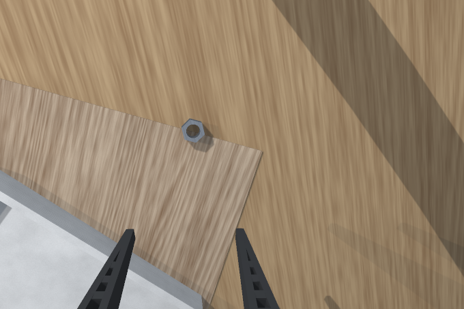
From the fingertips, how far forward (along the gripper axis) is the nut @ column 196, row 137?
[1] 17.4 cm
[2] 11.4 cm
[3] 4.9 cm
[4] 7.5 cm
[2]
The nut @ column 196, row 137: lateral and vertical shift needed to align the TCP?
0.4 cm right, then 0.0 cm up
With 30 cm more along my pointing direction, would I still be short of the point at column 137, row 52?
[1] Yes
[2] No
[2]
Estimate the left/right move needed to align the gripper with the point at column 424, row 61.
[1] 22.6 cm left
[2] 22.6 cm right
[2]
How much reach is still needed along the approach axis to get level with the point at column 424, row 61?
[1] 29.5 cm
[2] 16.3 cm
[2]
If the gripper were to line up with the point at column 137, row 52, would it shift left or right?
[1] left
[2] right
[1]
